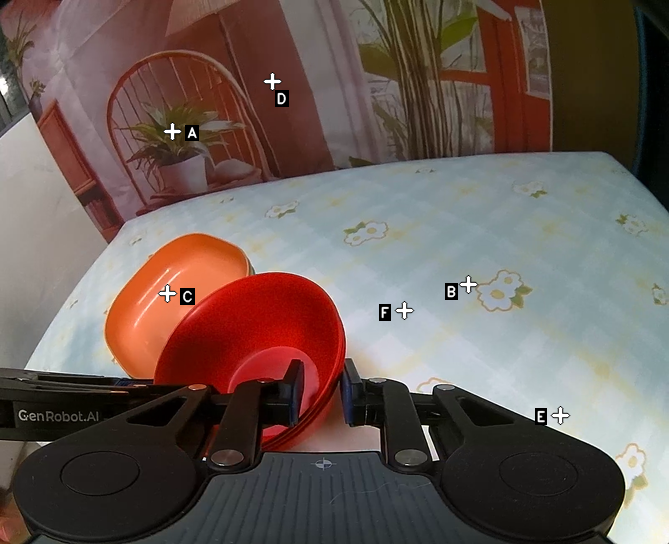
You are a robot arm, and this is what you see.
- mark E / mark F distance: 5.6 in.
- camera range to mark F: 9.2 in.
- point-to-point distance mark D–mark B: 17.9 in.
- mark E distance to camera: 5.5 in.
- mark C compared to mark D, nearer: Mark C.
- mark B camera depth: 9.2 in.
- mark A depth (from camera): 21.3 in.
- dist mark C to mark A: 17.5 in.
